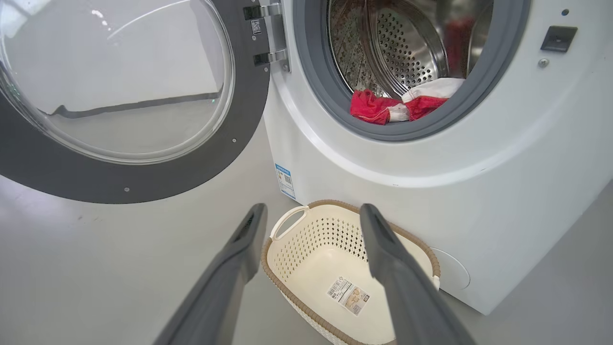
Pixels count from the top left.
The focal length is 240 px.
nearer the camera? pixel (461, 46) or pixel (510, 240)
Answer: Pixel (510, 240)
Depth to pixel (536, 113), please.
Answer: ~24 centimeters
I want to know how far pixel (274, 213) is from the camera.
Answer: ~69 centimeters
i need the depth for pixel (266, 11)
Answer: ~41 centimeters
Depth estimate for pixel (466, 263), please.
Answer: ~38 centimeters
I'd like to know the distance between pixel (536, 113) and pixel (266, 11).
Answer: ~42 centimeters
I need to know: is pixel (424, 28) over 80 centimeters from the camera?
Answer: No
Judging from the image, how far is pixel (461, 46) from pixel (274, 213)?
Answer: ~63 centimeters
